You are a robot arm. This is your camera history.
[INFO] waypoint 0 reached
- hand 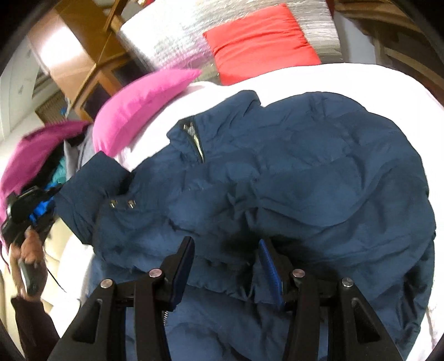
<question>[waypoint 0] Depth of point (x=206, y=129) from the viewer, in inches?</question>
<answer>9.7</answer>
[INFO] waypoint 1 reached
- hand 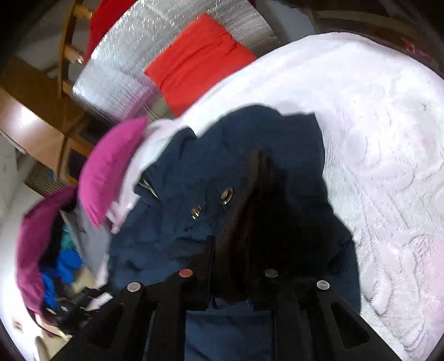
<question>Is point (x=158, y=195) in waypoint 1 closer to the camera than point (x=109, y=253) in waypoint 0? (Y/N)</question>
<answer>N</answer>
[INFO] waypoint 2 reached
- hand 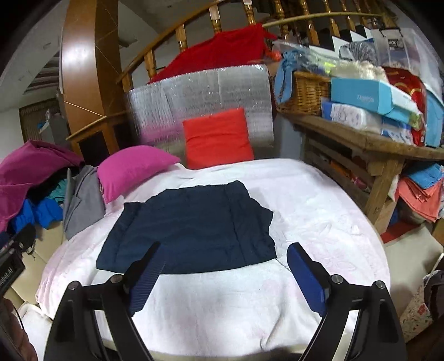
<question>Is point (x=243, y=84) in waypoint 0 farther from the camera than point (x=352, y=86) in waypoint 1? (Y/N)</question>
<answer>Y</answer>
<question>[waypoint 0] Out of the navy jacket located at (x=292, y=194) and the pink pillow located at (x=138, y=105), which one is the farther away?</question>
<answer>pink pillow</answer>
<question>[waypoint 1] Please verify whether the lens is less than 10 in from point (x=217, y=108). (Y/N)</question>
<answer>N</answer>
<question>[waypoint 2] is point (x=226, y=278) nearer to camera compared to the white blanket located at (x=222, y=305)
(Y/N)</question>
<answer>N</answer>
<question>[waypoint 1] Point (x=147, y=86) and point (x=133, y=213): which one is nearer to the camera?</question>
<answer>point (x=133, y=213)</answer>
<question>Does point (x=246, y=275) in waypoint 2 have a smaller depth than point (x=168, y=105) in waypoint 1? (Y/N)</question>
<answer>Y</answer>
